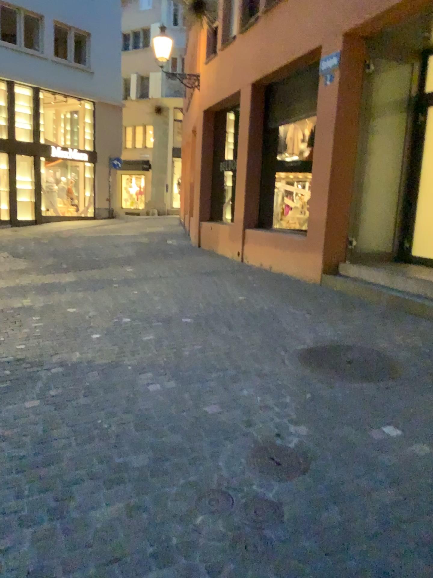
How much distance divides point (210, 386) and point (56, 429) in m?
0.97

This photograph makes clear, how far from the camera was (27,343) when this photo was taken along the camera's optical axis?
153 inches

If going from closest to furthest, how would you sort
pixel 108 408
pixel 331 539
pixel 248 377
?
pixel 331 539, pixel 108 408, pixel 248 377

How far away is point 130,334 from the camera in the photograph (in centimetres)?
415

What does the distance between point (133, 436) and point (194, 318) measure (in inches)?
88.5

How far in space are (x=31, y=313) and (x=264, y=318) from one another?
237 cm

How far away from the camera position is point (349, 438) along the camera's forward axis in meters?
2.42

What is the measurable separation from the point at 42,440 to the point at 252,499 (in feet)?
3.59

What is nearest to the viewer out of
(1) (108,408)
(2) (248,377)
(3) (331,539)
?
(3) (331,539)

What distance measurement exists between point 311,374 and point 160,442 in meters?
1.27

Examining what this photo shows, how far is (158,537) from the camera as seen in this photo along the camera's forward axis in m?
1.74

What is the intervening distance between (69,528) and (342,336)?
282cm

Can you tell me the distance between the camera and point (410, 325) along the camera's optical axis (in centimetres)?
444

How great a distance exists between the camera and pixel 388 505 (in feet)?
6.25

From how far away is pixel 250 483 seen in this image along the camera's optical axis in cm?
206

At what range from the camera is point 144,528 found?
5.86ft

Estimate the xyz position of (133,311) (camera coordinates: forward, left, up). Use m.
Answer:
(4.90, 0.85, -0.30)

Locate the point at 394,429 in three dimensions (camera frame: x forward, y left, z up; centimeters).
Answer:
(251, -94, -77)

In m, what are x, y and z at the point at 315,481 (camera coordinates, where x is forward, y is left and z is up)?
(2.07, -0.44, -0.86)

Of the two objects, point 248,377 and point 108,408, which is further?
point 248,377

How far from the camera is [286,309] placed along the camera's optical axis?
4984 millimetres
